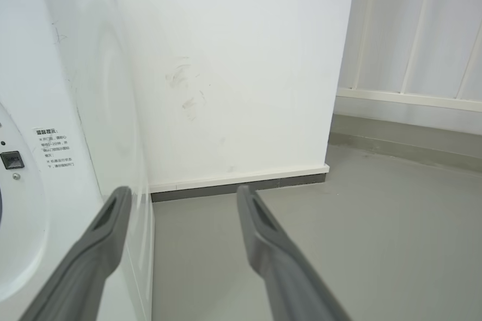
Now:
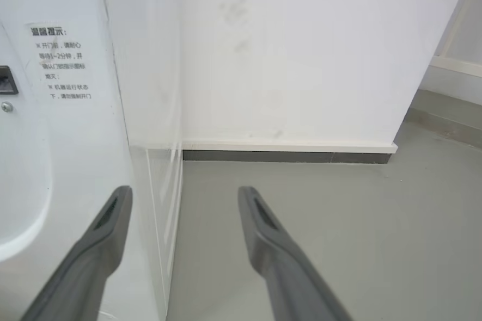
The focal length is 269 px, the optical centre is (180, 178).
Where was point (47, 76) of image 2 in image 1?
[46, 155]
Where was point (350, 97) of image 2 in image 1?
[281, 133]
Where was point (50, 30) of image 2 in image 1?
[48, 131]
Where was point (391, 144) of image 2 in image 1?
[323, 165]
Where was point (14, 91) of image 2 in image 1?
[22, 165]
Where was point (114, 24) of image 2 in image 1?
[84, 122]
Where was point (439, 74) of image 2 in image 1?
[357, 103]
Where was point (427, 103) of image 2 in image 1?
[352, 127]
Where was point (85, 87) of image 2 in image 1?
[70, 159]
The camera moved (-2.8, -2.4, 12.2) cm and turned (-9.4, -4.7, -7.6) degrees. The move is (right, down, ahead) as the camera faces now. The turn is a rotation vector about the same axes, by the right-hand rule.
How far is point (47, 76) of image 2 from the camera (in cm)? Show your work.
In image 1: (46, 155)
Lens distortion: small
With the camera's turn undone = (46, 155) rotated by (9.4, 4.7, 7.6) degrees = (76, 95)
Disparity in x = 76 - 47 = 29 px
Pixels from centre = 76 - 180 = -104 px
Depth = (focal length * move right - pixels from centre * move ahead) / disparity = (269 * (-2.8) - (-104) * 12.2) / 29 = (-753.2 - (-1268.8)) / 29 = 515.6 / 29 = 17.8 cm
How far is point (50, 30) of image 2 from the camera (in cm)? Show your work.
In image 1: (48, 131)
Lens distortion: small
With the camera's turn undone = (48, 131) rotated by (9.4, 4.7, 7.6) degrees = (79, 70)
Disparity in y = 70 - 30 = 40 px
Pixels from centre = 70 - 178 = -108 px
Depth = (focal length * move down - pixels from centre * move ahead) / disparity = (269 * (-2.4) - (-108) * 12.2) / 40 = (-645.6 - (-1317.6)) / 40 = 672 / 40 = 16.8 cm
